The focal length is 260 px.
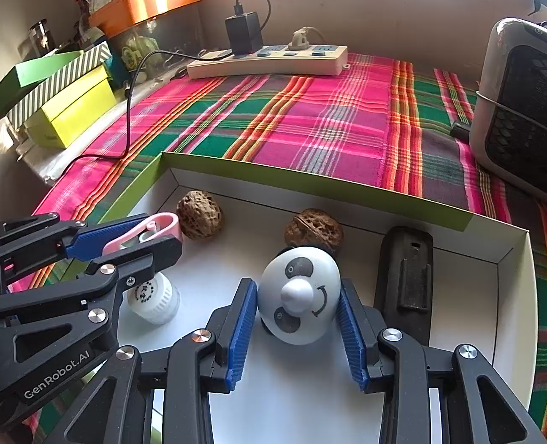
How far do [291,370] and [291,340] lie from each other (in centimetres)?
1.6

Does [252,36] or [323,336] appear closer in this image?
[323,336]

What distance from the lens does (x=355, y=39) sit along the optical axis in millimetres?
379

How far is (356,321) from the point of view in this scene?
0.084 meters

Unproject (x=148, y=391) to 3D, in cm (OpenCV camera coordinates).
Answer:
(-4.1, 5.4, 6.4)

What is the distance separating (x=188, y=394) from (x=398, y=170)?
0.605ft

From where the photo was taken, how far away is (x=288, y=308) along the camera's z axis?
0.344ft

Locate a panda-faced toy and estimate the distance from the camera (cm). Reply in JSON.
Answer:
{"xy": [299, 300], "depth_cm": 10.3}

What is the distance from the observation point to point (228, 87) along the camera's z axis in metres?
0.319

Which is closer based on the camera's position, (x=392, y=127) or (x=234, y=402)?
(x=234, y=402)

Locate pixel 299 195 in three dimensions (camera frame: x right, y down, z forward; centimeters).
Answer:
(1.5, -1.5, 14.7)

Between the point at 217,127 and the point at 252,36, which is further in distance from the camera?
the point at 252,36

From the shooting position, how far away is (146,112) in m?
0.325

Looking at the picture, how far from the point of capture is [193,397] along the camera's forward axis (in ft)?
0.172

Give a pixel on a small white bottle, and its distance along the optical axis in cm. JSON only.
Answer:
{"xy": [153, 297], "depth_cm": 11.9}

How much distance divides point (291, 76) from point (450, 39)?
30.0 centimetres

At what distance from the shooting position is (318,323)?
103mm

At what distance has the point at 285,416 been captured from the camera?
0.306 ft
